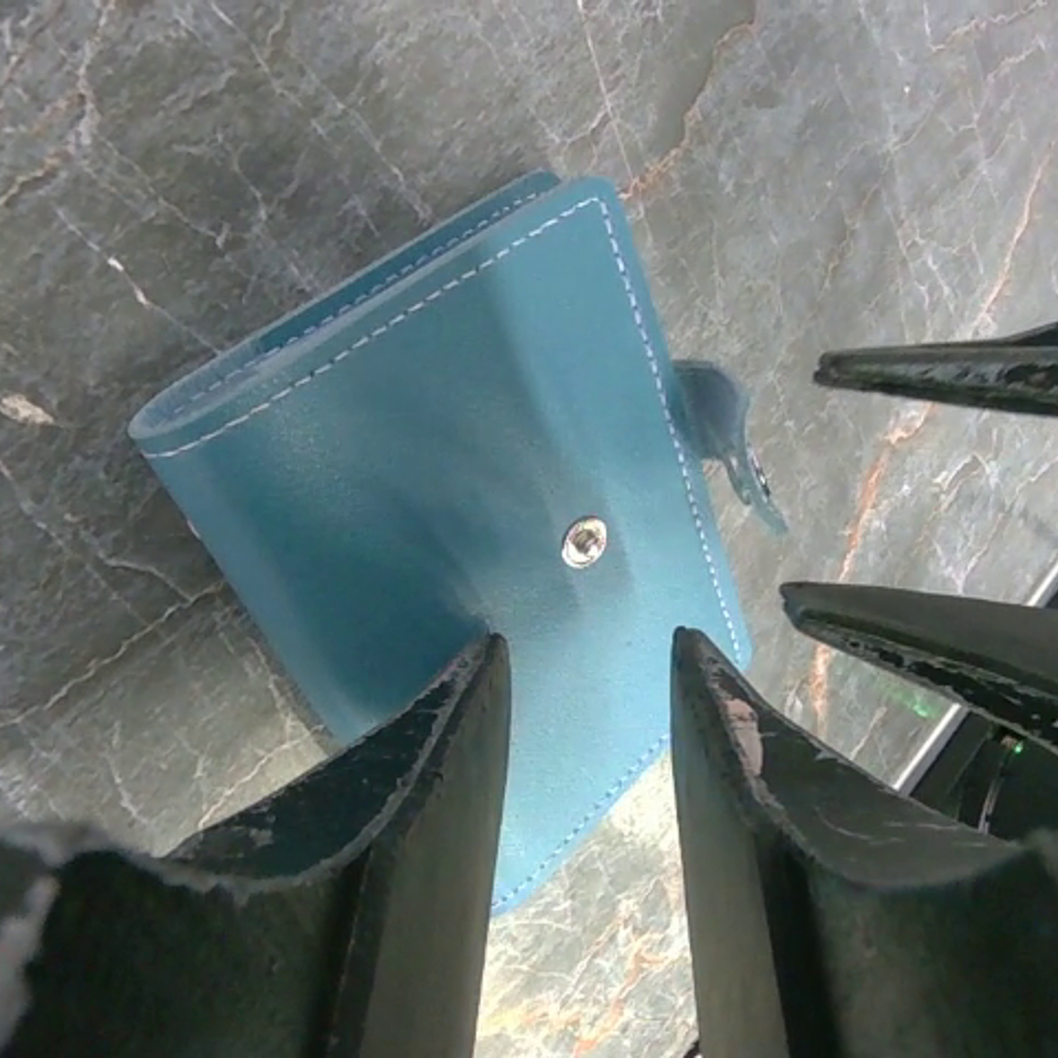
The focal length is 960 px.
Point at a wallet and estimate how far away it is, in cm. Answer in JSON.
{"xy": [426, 461], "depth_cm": 13.1}
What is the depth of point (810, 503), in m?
0.236
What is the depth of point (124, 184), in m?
0.113
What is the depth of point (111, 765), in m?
0.128
